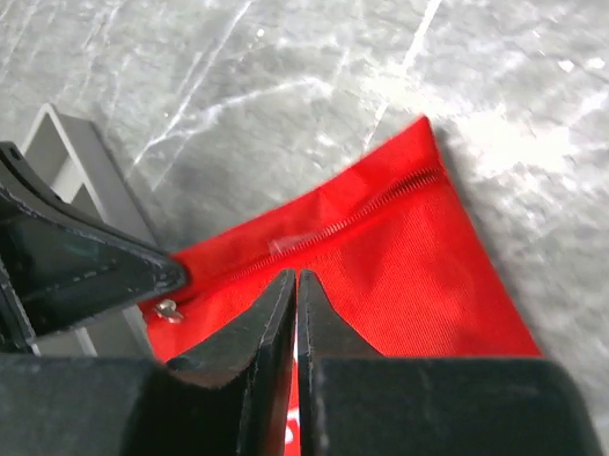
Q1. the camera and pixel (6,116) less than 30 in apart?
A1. Yep

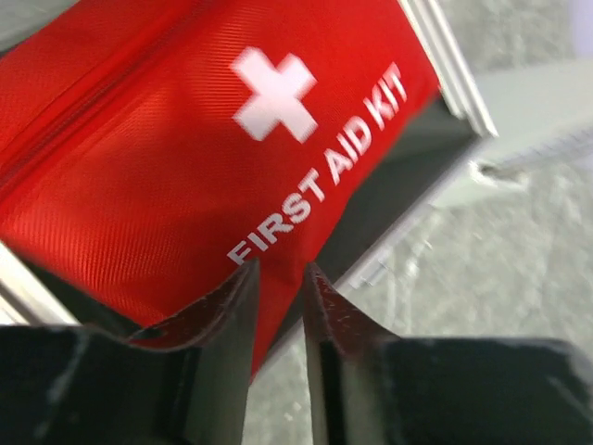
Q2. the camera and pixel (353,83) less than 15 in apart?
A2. Yep

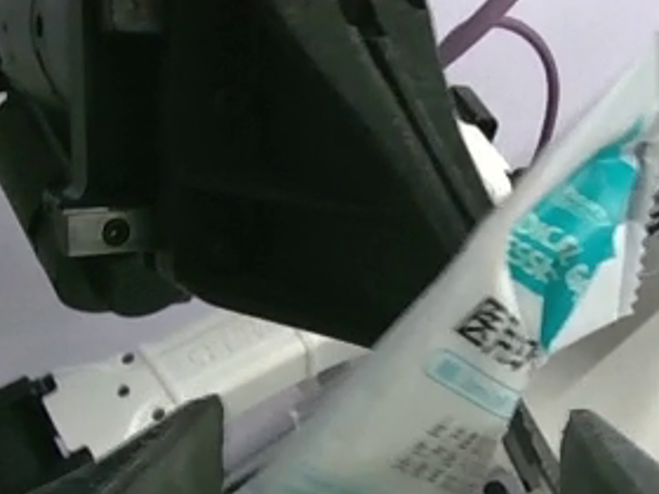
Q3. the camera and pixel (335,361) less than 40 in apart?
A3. Yep

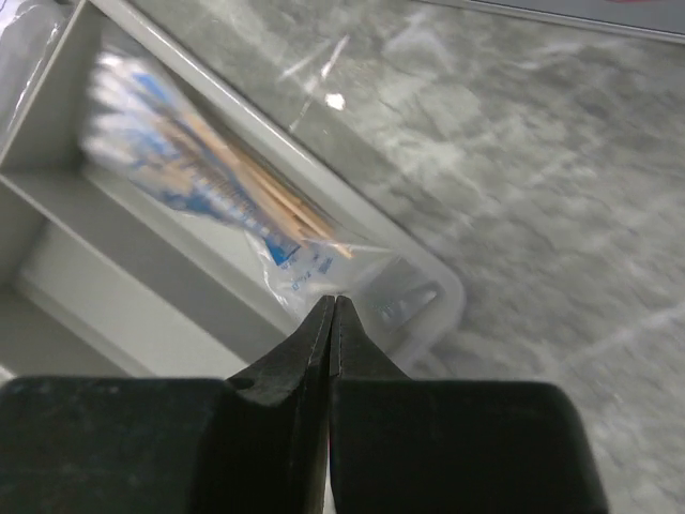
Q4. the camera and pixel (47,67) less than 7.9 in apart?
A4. Yep

